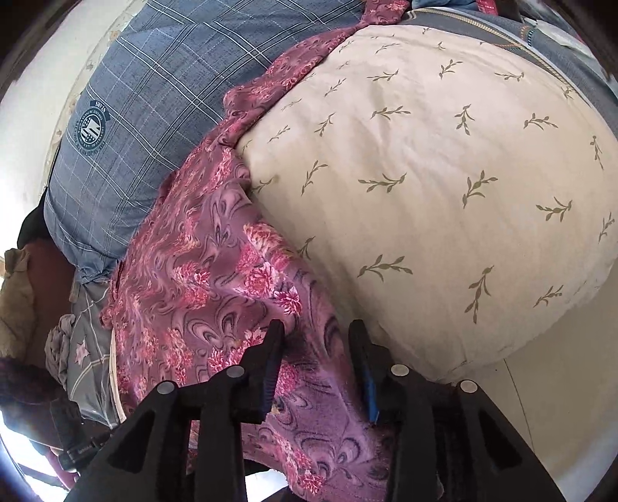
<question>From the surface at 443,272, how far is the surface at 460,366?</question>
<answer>~1.7 inches.</answer>
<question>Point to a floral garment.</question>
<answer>216,278</answer>
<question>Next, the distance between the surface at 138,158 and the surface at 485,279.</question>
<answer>~24.4 inches.</answer>
